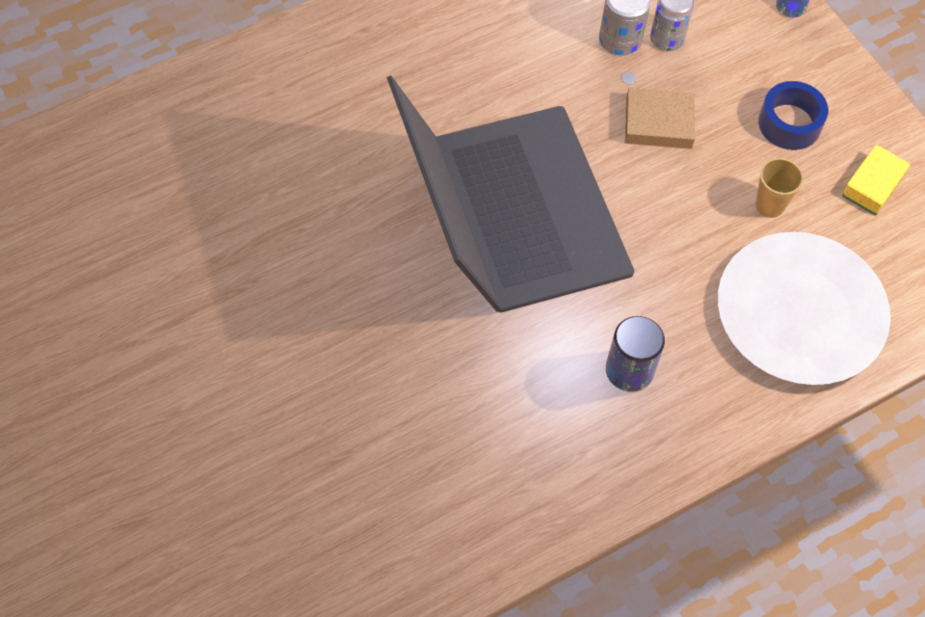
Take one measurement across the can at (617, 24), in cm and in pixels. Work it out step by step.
True size ~ 7.1 cm
Edges: (601, 21), (644, 29)
Size in pixels = sqrt((644 - 601)**2 + (29 - 21)**2) = 44 px
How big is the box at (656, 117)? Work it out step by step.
True size ~ 11.1 cm
Edges: (626, 115), (694, 121)
Size in pixels = sqrt((694 - 626)**2 + (121 - 115)**2) = 68 px
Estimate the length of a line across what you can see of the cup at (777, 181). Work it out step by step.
True size ~ 9.3 cm
Edges: (758, 211), (791, 161)
Size in pixels = sqrt((791 - 758)**2 + (211 - 161)**2) = 60 px
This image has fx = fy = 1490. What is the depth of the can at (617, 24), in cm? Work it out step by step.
Distance = focal length * true size / size in pixels = 1490 * 7.1 / 44 = 240.4 cm
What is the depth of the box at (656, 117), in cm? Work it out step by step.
Distance = focal length * true size / size in pixels = 1490 * 11.1 / 68 = 243.2 cm
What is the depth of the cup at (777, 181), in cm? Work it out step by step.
Distance = focal length * true size / size in pixels = 1490 * 9.3 / 60 = 231.0 cm
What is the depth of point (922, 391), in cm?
313.5
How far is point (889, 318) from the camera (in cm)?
226.1
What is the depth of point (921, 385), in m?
3.14
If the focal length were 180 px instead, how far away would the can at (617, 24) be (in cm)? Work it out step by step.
Distance = focal length * true size / size in pixels = 180 * 7.1 / 44 = 29.0 cm
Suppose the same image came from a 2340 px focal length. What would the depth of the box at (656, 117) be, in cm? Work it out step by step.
Distance = focal length * true size / size in pixels = 2340 * 11.1 / 68 = 382.0 cm
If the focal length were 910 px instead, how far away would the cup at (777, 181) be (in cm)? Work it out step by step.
Distance = focal length * true size / size in pixels = 910 * 9.3 / 60 = 141.1 cm
